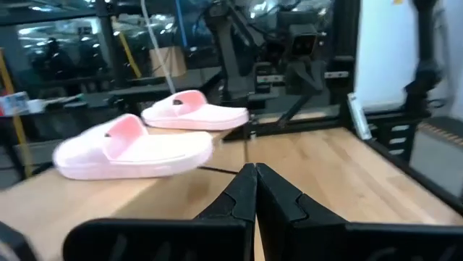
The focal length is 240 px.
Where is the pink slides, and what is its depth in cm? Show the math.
Position in the image: (134, 148)
Endpoints: (54, 149), (213, 142)
Size in pixels = sqrt((213 - 54)**2 + (149 - 142)**2) = 159 px
Physical size ~ 23.6 cm
Distance = focal length * physical size / size in pixels = 240 * 23.6 / 159 = 35.6 cm
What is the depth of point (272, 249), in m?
0.074
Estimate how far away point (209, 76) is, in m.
1.212
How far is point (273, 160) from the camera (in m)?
0.614
